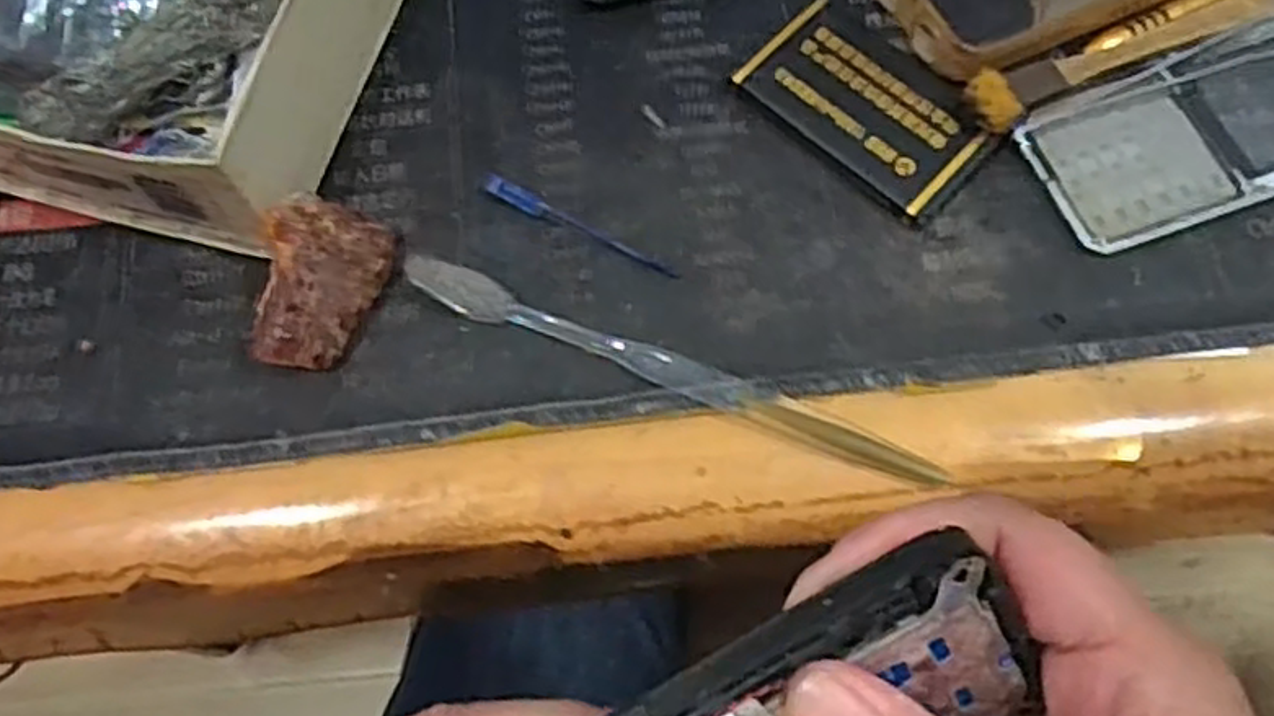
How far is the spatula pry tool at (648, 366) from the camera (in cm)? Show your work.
Edge pixels: (404, 267), (939, 483)
Real size parallel to the image plane ≈ 16.9 cm
Size in the image = √((939 - 404)² + (483 - 267)²) = 577 px
Focal length ≈ 1030 px
Distance from the camera = focal length · real size / size in the image = 1030 · 16.9 / 577 = 30.2 cm
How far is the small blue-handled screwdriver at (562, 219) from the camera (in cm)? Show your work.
Edge pixels: (484, 182), (677, 277)
Real size parallel to the image plane ≈ 6.7 cm
Size in the image = √((677 - 484)² + (277 - 182)²) = 215 px
Distance from the camera = focal length · real size / size in the image = 1030 · 6.7 / 215 = 32.1 cm
